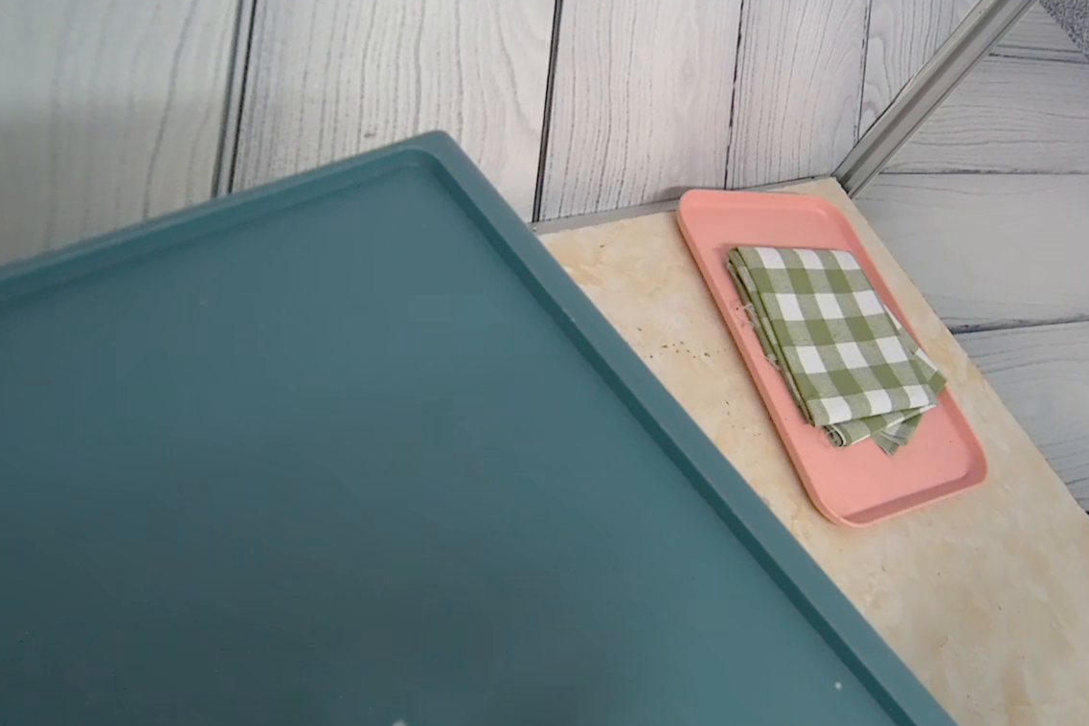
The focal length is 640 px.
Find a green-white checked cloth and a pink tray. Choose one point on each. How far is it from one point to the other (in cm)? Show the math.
Green-white checked cloth: pixel (867, 383), depth ≈ 54.2 cm
Pink tray: pixel (861, 483), depth ≈ 50.6 cm
Gap across the image ≈ 7.8 cm
Depth gap = 54.2 − 50.6 = 3.6 cm
Total distance = √(gap across the image² + depth gap²) = √(7.8² + 3.6²) = 8.6 cm
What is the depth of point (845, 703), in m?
0.138
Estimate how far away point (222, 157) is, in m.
0.324
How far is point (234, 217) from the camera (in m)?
0.144
